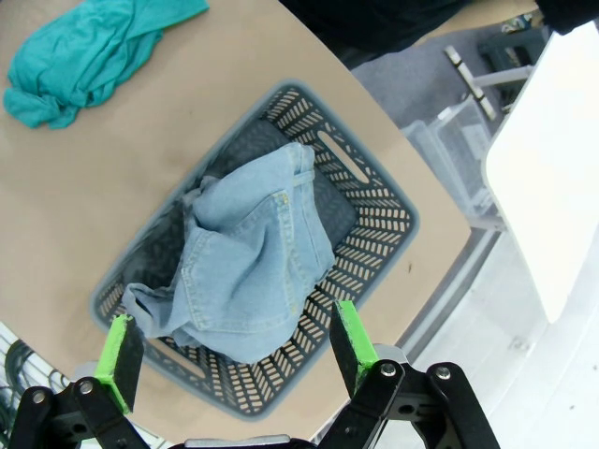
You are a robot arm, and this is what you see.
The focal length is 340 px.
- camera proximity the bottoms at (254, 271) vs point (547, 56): bottoms at (254, 271)
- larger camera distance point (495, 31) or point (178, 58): point (495, 31)
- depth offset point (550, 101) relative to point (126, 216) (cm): 26.7
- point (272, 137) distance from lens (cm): 42.2
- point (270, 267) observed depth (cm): 30.3
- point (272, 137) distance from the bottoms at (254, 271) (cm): 19.5
